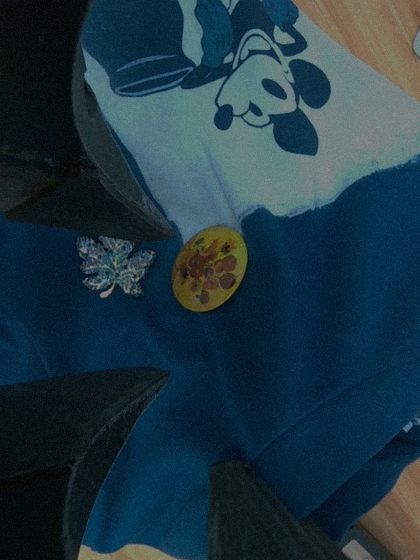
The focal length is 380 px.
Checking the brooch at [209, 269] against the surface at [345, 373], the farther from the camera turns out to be the brooch at [209, 269].
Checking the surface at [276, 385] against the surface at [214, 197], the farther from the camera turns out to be the surface at [214, 197].
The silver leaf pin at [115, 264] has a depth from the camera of 19.7cm.
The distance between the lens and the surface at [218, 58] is 19.3cm.
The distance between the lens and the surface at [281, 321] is 17.5cm.
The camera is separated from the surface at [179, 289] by 18.9cm.
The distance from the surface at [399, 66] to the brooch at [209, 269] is 15.6cm.
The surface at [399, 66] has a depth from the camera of 21.6cm.
